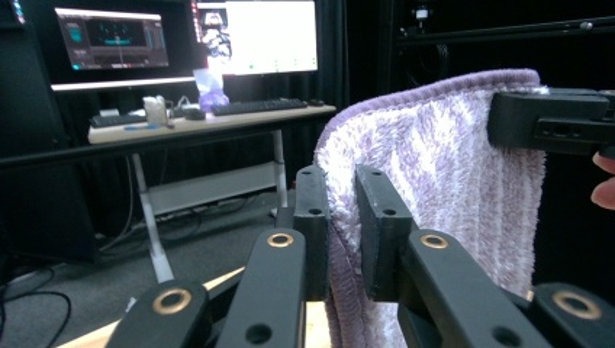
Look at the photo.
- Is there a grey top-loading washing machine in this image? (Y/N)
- N
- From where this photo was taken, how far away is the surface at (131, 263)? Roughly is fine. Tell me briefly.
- Close to 161 centimetres.
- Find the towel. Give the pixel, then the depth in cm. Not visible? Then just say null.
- (450, 180), 14 centimetres
